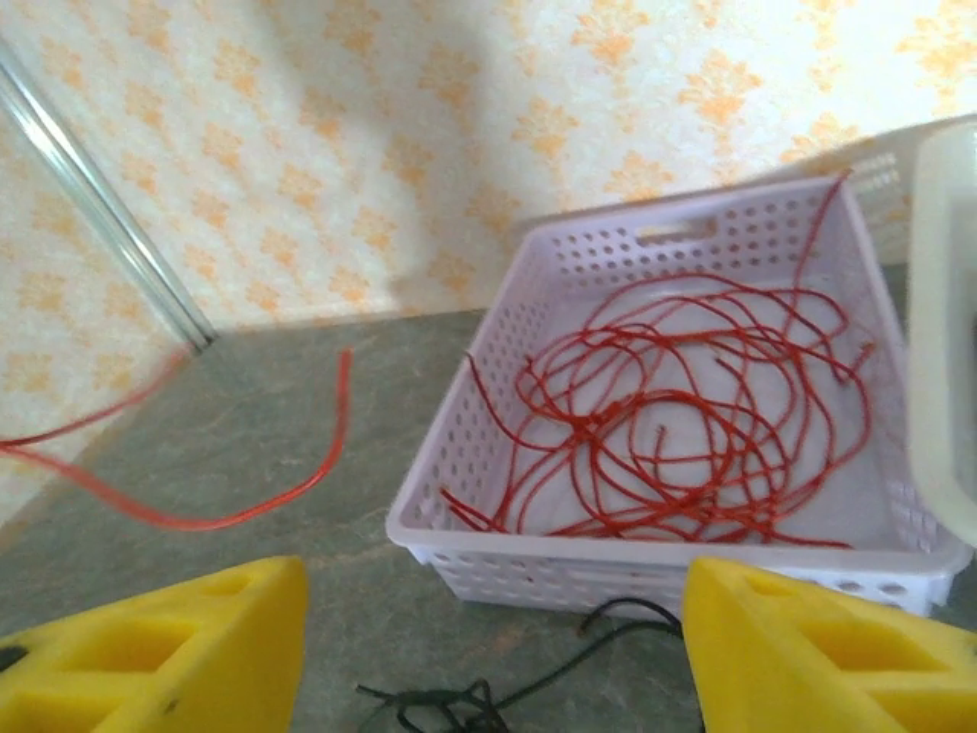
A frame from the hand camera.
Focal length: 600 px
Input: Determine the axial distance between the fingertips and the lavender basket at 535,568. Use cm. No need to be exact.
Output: 16 cm
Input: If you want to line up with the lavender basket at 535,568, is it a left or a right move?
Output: Right
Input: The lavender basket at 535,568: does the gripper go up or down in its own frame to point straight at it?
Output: Down
